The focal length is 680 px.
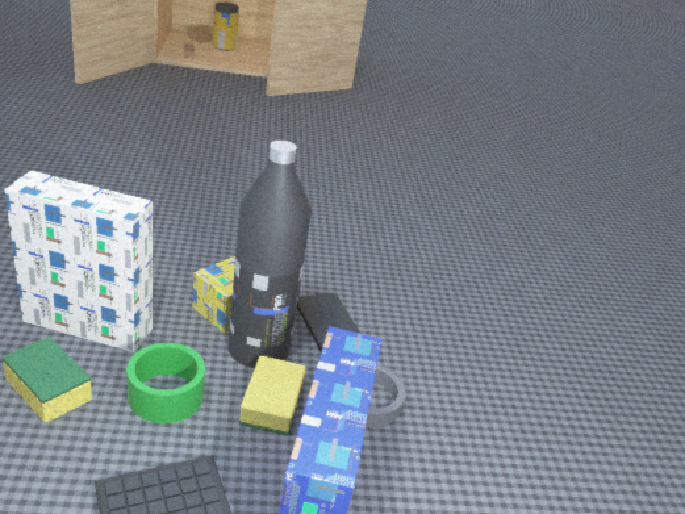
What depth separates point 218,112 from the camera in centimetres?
163.0

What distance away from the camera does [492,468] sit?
0.842m

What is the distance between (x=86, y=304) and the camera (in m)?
0.879

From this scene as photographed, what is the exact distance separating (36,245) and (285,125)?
0.875 meters

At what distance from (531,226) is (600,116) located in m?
0.836

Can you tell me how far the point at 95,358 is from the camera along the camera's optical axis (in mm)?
886

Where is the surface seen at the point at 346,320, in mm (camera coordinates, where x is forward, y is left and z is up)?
(1028, -6, -96)

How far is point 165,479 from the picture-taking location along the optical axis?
28.68 inches

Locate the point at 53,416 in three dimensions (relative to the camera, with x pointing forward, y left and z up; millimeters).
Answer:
(786, 342, -188)

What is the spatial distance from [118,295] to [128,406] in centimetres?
14.2

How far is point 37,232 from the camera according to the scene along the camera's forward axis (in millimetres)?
833

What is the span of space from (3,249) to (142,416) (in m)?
0.427

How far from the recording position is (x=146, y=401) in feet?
2.611

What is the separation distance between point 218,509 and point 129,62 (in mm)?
1364

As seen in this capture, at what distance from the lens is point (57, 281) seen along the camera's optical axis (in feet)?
2.852

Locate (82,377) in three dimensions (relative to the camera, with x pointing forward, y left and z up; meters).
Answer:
(0.801, 0.312, -0.145)

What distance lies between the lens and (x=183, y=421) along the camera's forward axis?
2.697ft
